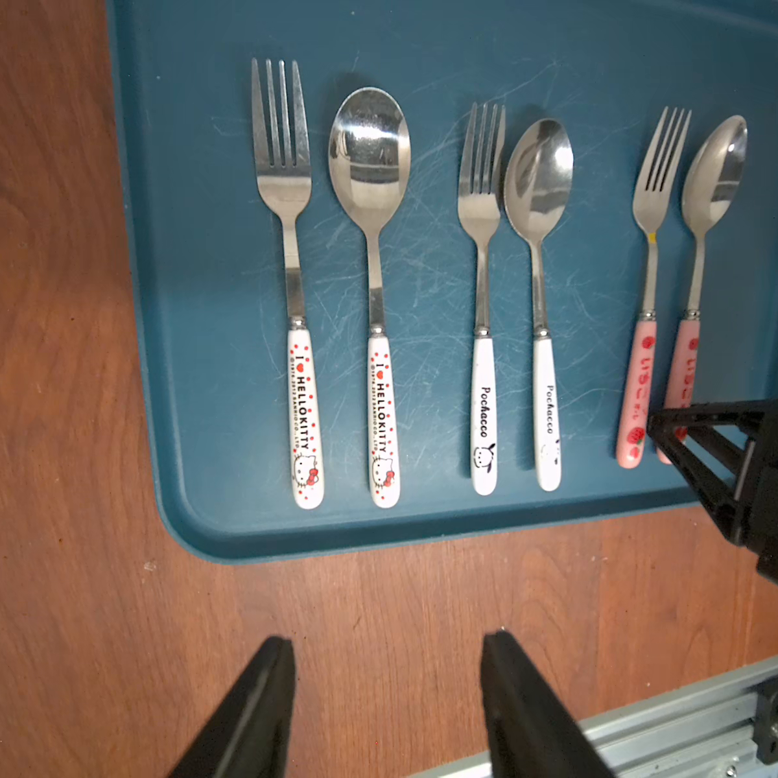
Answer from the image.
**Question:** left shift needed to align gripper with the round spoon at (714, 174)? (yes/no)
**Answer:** no

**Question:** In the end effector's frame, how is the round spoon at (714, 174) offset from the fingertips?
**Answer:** right: 17.3 cm / up: 8.0 cm / forward: 19.7 cm

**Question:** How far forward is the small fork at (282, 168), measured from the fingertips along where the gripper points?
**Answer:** 14.6 cm

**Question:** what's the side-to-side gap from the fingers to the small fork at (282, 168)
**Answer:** left: 4.9 cm

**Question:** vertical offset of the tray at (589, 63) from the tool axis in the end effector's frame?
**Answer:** up: 12.7 cm

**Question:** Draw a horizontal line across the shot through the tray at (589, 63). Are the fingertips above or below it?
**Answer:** below

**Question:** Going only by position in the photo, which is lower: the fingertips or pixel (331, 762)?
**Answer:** pixel (331, 762)

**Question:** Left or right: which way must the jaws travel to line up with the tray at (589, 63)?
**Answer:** right

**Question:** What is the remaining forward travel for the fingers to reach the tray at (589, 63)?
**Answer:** 20.2 cm

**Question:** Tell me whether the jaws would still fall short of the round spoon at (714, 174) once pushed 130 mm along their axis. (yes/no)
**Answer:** yes

